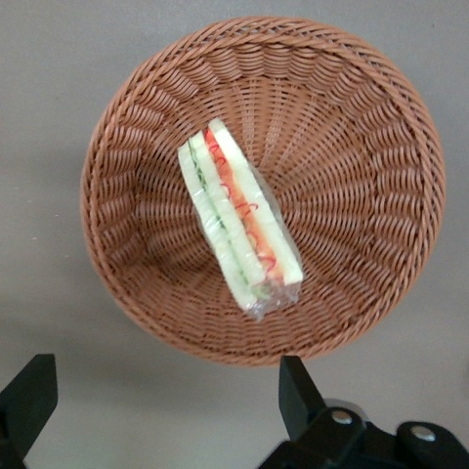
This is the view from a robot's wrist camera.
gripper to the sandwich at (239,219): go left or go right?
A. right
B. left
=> A.
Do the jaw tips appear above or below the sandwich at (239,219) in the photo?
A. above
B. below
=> B.
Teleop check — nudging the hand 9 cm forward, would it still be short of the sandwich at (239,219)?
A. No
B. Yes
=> B.
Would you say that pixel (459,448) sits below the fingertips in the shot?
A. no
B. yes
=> B.
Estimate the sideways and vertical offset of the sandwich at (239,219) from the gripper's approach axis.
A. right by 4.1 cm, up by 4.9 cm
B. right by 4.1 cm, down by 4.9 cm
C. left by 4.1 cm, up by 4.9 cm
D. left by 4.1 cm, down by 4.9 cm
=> A.
